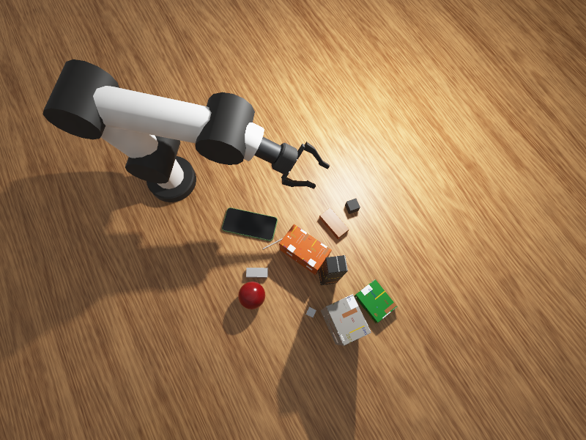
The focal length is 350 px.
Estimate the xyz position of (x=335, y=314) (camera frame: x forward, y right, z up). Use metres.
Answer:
(0.776, 0.092, -0.208)

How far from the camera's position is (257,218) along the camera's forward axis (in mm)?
982

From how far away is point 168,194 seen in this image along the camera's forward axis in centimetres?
97.2

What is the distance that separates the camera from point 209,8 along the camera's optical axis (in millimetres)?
1228

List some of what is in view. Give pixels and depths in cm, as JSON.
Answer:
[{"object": "phone", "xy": [250, 224], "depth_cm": 97.7}, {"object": "box", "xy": [345, 320], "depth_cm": 77.2}]

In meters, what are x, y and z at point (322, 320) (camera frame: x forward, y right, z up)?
(0.907, 0.076, -0.259)

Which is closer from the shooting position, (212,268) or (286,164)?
(286,164)

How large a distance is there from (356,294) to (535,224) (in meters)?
0.558

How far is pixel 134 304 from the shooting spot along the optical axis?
91.3 centimetres

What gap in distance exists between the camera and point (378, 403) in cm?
85.0

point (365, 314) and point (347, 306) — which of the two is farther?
point (365, 314)

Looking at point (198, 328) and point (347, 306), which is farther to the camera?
point (198, 328)

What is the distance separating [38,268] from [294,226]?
0.691 metres

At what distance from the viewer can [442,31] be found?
121.1cm

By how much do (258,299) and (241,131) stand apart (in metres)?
0.404

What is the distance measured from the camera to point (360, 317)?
77.5 centimetres

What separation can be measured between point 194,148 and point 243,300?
1.593 feet

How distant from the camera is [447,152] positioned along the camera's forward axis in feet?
3.495
